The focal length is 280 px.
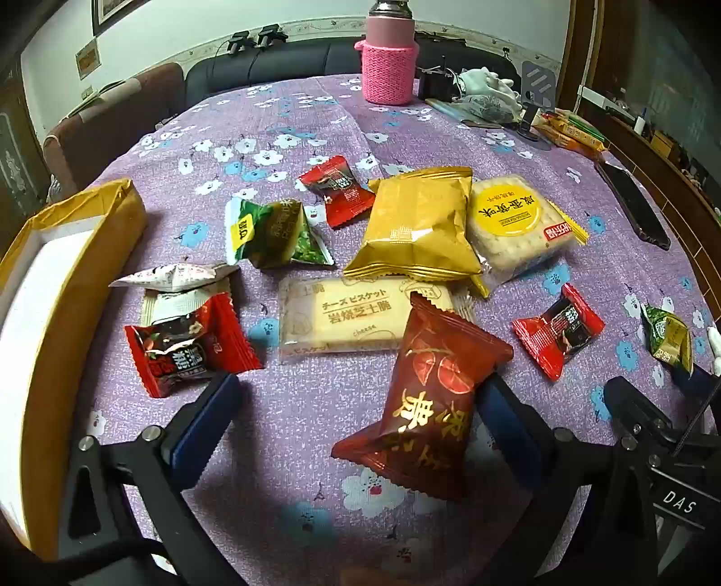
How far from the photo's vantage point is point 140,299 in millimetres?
133

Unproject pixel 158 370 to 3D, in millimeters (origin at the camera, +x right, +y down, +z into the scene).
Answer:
(-85, 31, 94)

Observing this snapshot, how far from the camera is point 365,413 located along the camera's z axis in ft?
0.34

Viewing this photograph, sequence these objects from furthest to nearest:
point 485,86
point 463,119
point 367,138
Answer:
point 485,86 > point 463,119 > point 367,138

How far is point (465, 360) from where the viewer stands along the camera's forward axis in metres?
0.09

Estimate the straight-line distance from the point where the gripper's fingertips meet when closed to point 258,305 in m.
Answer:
0.06

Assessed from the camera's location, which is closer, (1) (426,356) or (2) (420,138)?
(1) (426,356)

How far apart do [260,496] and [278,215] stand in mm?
126

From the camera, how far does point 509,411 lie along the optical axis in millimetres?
75

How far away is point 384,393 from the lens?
109 mm

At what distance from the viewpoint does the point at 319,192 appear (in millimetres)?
168

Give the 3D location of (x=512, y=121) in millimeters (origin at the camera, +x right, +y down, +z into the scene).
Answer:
(228, -260, 302)

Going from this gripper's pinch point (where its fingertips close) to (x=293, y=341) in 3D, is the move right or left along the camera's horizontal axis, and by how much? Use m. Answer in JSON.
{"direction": "left", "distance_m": 0.026}

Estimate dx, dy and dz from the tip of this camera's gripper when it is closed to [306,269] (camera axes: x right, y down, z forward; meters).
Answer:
(-0.027, -0.050, 0.017)

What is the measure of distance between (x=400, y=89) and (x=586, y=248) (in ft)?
1.04

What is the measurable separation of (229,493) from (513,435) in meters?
0.11

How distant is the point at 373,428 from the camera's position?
0.09 m

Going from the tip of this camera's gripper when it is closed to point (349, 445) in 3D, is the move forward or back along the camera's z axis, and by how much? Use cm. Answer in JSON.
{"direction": "back", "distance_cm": 4.2}

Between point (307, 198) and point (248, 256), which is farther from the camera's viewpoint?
point (307, 198)

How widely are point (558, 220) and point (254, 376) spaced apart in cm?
19.4

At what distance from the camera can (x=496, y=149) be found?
0.24m

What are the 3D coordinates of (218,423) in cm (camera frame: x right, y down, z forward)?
(-5.0, 4.5, 8.4)

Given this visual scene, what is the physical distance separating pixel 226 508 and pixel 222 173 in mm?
247

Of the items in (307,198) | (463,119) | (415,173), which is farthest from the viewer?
(463,119)

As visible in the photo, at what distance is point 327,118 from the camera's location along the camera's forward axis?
0.934ft

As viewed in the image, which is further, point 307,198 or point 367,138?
point 367,138

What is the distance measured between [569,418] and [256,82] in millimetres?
1514
